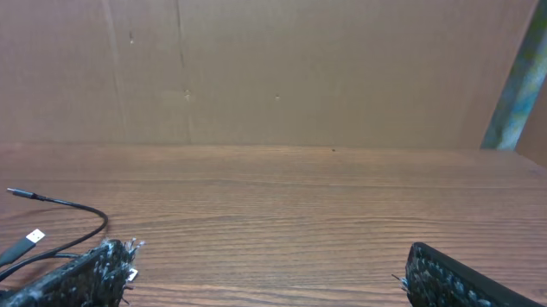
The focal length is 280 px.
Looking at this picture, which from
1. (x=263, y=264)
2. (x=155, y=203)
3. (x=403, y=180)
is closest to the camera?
(x=263, y=264)

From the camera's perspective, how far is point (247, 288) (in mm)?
299

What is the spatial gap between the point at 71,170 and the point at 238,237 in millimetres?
381

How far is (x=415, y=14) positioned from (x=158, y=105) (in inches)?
21.70

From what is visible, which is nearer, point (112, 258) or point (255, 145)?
point (112, 258)

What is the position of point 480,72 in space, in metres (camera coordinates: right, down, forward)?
(0.428, -0.167, 0.575)

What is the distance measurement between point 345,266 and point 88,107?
2.010 ft

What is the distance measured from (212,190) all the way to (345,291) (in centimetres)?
26.2

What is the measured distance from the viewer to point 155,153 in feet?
1.958

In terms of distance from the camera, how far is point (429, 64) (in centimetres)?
57.0

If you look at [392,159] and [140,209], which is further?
[392,159]

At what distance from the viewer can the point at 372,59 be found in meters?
0.567

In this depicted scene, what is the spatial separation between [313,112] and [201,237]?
366 mm

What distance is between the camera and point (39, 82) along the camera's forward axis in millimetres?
585

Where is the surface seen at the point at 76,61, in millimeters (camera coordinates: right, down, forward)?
(-405, -190, 568)

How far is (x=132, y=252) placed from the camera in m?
0.341

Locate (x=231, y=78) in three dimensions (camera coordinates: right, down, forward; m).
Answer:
(-0.088, -0.158, 0.585)

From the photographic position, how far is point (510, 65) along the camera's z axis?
0.569 m

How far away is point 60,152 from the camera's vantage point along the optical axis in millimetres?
596

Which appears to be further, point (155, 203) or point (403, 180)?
point (403, 180)

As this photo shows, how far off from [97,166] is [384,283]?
53.4 centimetres

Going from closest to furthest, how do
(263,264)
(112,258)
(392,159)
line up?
(112,258)
(263,264)
(392,159)

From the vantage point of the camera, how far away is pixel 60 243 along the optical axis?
0.353 meters
